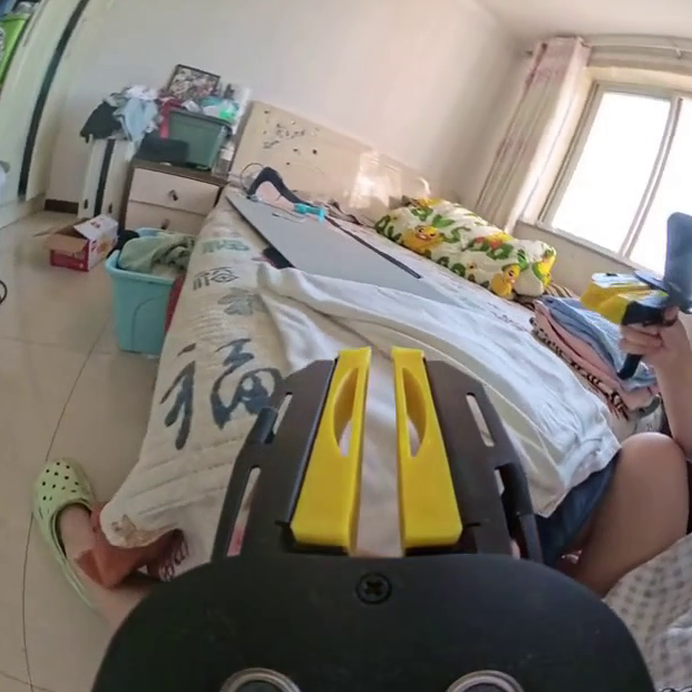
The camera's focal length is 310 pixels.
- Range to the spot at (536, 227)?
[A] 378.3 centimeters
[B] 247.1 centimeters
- [B] 247.1 centimeters
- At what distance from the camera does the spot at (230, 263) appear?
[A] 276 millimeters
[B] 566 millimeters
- [B] 566 millimeters
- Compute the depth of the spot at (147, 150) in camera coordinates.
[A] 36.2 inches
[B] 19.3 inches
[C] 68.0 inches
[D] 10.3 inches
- [C] 68.0 inches
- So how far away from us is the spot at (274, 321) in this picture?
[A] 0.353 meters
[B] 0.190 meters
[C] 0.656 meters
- [A] 0.353 meters
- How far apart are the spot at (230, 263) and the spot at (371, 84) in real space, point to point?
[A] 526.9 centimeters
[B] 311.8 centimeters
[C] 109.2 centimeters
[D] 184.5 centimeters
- [B] 311.8 centimeters
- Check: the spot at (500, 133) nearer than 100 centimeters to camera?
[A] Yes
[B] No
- [B] No
